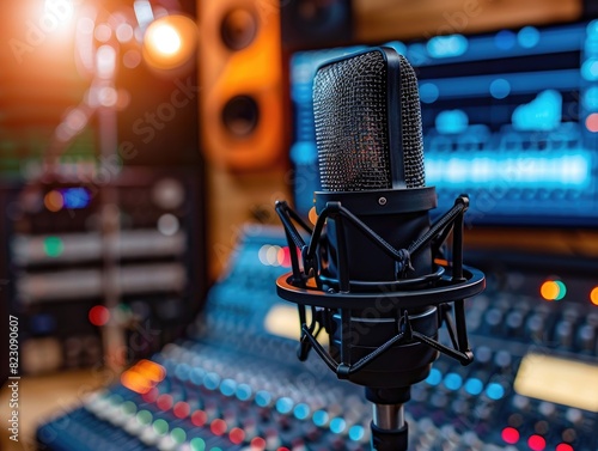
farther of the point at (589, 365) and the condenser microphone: The point at (589, 365).
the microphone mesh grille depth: 44.7 centimetres.
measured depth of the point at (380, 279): 45.0 centimetres.
